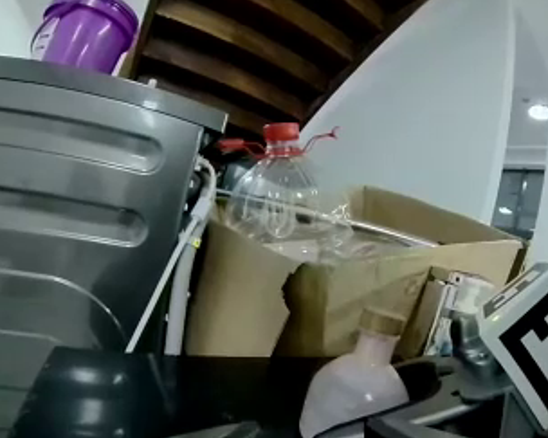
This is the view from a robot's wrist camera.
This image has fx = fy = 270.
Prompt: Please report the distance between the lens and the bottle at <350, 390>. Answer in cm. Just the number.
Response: 14.6

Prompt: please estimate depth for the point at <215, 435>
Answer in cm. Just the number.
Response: 6.7

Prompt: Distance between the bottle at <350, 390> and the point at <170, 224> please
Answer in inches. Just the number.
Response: 12.1

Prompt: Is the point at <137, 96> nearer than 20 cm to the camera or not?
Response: No

